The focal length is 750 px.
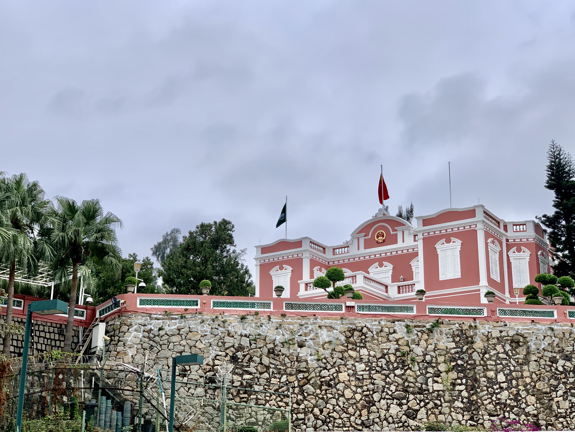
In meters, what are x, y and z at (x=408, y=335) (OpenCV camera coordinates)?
(3.92, 3.87, 24.42)

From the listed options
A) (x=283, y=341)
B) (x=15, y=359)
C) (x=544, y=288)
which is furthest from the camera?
(x=544, y=288)

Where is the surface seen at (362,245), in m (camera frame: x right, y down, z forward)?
(3.82, 1.51, 38.59)

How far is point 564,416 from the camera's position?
23.5 meters

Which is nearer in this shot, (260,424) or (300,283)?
(260,424)

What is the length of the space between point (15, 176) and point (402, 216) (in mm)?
37817

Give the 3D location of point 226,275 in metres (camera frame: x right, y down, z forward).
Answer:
(-3.42, 3.33, 42.00)

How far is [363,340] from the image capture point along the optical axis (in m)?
24.2

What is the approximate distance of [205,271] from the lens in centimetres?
4097

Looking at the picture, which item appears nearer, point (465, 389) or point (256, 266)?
point (465, 389)

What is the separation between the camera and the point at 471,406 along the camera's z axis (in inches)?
924

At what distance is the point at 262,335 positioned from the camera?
23906mm

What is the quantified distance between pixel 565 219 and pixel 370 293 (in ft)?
34.8

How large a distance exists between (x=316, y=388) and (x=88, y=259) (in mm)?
8327

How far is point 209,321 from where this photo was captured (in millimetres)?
23844

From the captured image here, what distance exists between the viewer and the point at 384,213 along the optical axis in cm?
3938

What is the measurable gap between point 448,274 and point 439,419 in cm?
1207

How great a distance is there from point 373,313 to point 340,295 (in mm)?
5745

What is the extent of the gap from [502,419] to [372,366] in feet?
14.1

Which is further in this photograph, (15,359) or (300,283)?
(300,283)

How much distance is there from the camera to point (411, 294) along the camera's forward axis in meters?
34.6

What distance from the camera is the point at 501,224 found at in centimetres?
3641

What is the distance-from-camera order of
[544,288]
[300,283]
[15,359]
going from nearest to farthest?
1. [15,359]
2. [544,288]
3. [300,283]
